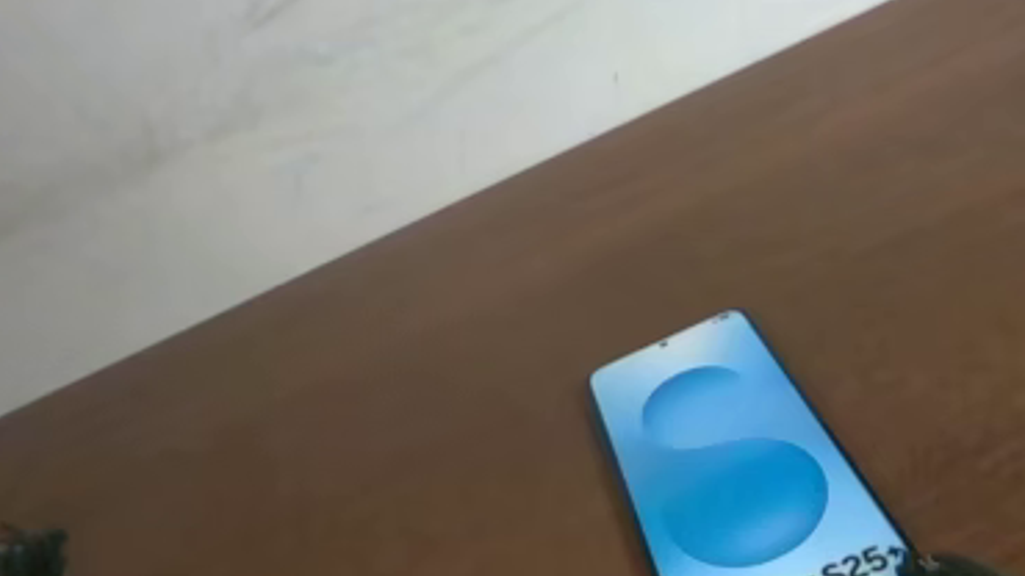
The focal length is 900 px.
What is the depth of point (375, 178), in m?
0.623
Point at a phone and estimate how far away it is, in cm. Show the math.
Pixel: (777, 541)
Endpoints: (642, 527), (841, 450)
Apparent size = √((841 − 642)² + (527 − 450)²) = 213 px
True size ≈ 7.4 cm
Distance = focal length × true size / apparent size = 900 × 7.4 / 213 = 31.3 cm
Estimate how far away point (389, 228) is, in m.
0.642
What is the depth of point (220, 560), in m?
0.414
